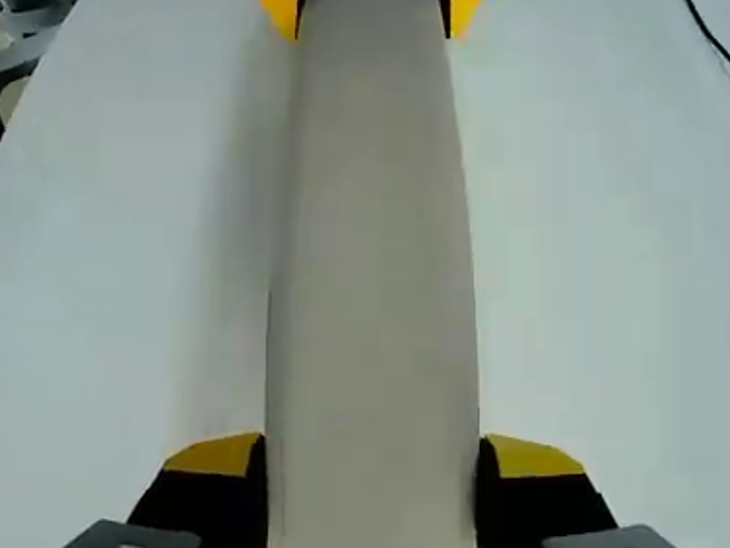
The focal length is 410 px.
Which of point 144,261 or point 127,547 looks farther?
point 144,261

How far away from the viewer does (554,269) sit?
0.166m

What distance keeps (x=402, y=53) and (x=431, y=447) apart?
120 mm

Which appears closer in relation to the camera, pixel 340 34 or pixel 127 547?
pixel 127 547

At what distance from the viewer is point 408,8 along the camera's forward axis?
131 millimetres

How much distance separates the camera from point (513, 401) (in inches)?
5.89

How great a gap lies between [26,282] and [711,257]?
367 millimetres

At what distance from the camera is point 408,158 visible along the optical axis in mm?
111

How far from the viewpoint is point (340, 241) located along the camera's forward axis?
0.104m

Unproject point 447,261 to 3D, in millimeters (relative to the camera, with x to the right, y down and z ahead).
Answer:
(21, -3, 104)

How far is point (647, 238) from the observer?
174mm

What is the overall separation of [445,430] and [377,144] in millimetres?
78

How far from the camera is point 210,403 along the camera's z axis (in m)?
0.143

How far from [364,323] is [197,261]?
0.304ft

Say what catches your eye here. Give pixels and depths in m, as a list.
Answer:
- white counter (633, 276): 0.168 m

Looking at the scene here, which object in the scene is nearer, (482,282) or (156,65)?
(482,282)

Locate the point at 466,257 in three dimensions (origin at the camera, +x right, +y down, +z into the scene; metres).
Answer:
(0.027, -0.004, 0.108)

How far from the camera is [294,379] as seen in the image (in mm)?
95
